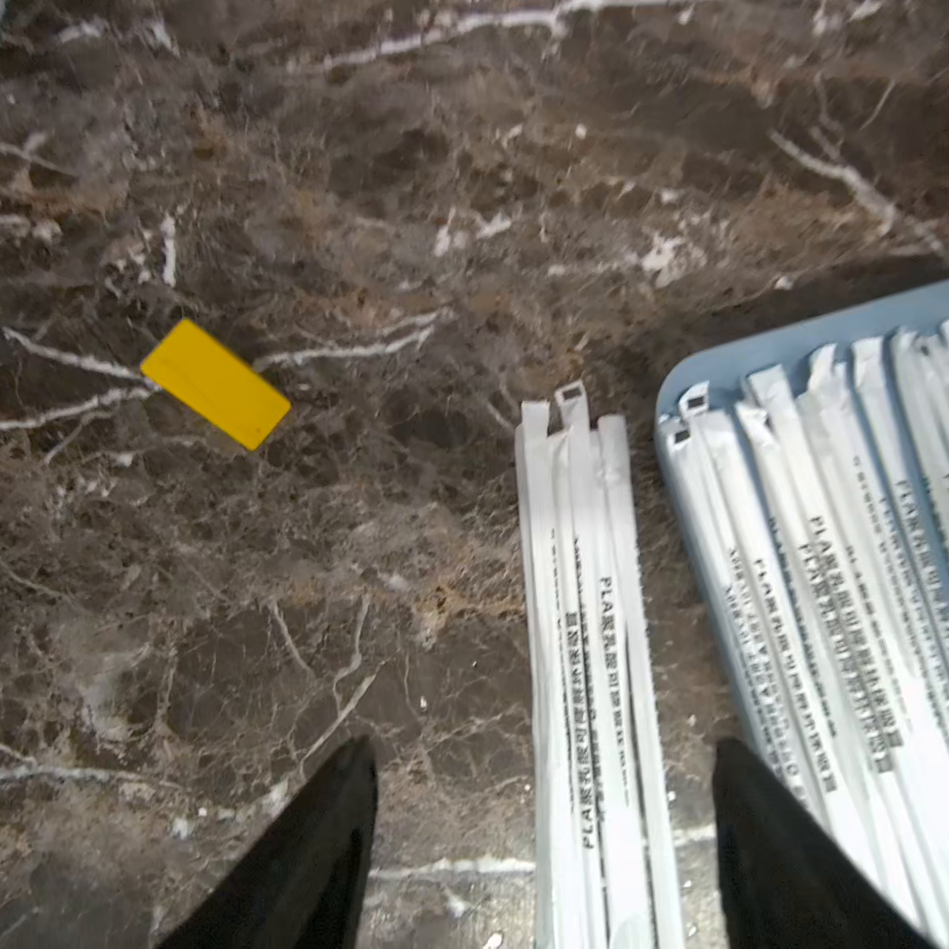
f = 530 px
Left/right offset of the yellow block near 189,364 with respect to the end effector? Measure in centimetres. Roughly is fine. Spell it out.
Fifteen centimetres to the left
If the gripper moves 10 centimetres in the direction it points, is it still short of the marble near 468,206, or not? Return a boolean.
True
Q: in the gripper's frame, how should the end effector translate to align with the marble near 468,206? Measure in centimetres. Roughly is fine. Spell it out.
Three centimetres to the left and seven centimetres up
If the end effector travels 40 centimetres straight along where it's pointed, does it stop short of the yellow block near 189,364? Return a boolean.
False
